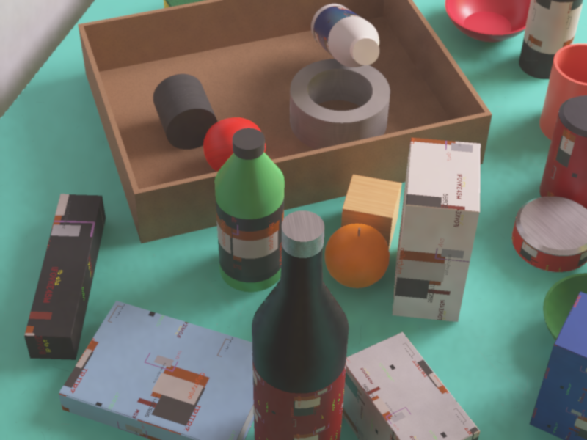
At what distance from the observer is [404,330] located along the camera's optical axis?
42.80 inches

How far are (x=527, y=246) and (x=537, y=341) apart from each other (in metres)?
0.106

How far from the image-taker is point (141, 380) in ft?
3.313

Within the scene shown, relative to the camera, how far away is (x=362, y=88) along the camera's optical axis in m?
1.295

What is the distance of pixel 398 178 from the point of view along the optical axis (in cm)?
122.3

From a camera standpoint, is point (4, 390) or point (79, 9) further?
point (79, 9)

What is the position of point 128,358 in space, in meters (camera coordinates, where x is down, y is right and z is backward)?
(0.130, -0.155, -1.026)

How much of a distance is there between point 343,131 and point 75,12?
1.669 ft

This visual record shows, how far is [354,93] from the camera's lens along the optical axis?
4.293 ft

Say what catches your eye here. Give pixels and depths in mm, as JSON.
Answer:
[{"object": "bottle", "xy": [345, 36], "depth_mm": 1219}]

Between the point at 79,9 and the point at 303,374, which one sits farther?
the point at 79,9

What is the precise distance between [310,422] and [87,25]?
0.630m

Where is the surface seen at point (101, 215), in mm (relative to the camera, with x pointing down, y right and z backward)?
(-5, -204, -1161)

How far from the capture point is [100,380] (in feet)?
3.309

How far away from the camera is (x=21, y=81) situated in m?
1.435

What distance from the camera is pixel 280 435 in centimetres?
90.3

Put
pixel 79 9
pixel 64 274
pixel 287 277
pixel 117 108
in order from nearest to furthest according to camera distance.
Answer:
pixel 287 277 → pixel 64 274 → pixel 117 108 → pixel 79 9

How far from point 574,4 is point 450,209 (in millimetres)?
430
